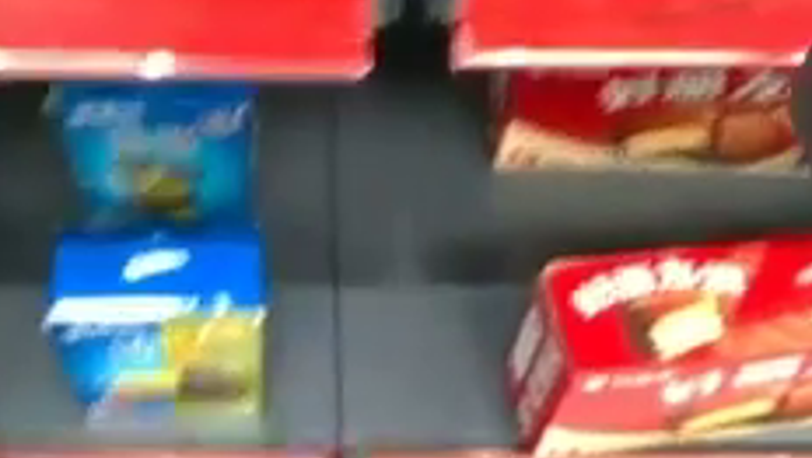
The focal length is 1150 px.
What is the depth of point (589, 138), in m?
0.712
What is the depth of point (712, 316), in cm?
56.0
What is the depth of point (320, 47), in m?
0.286
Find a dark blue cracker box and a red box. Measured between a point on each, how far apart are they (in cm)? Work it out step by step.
Dark blue cracker box: at (159, 288), depth ≈ 54.4 cm
Red box: at (694, 340), depth ≈ 55.4 cm
Difference in the image plane ≈ 26.0 cm
Depth difference = 55.4 - 54.4 = 1.0 cm
Distance = √(difference in the image plane² + depth difference²) = √(26.0² + 1.0²) = 26.0 cm
